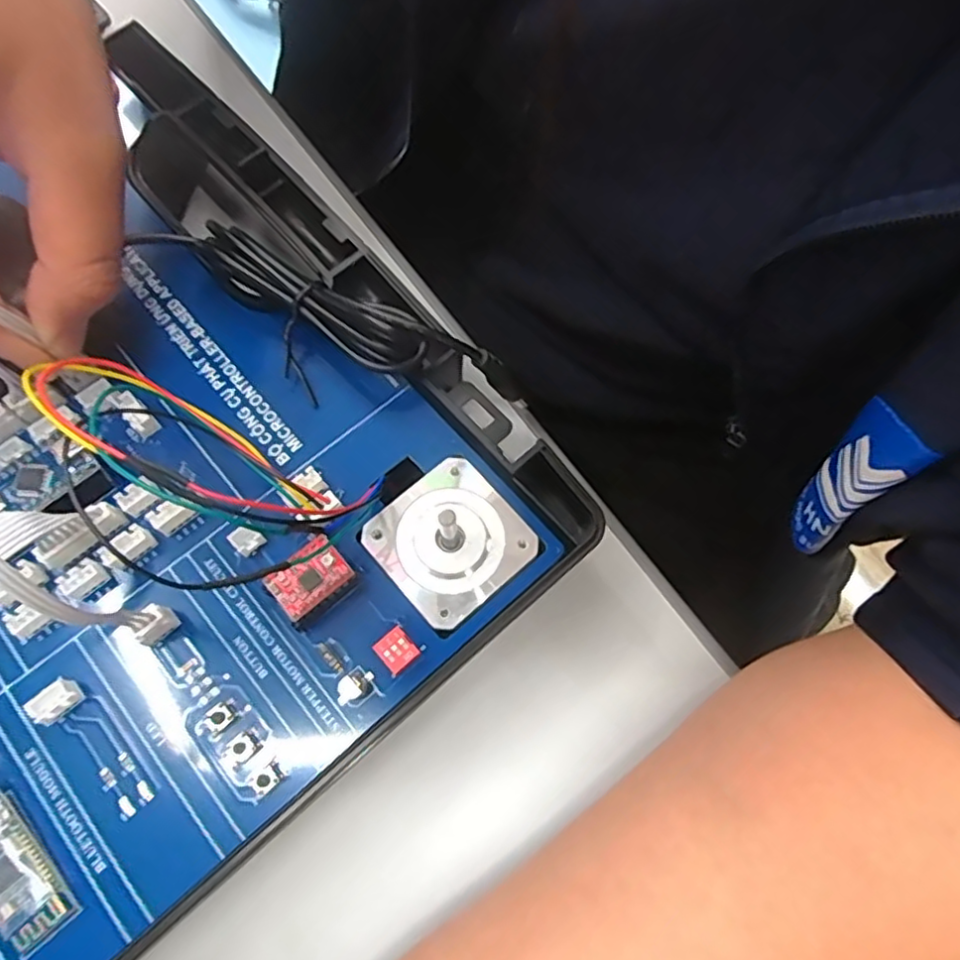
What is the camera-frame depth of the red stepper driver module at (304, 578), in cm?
17.4
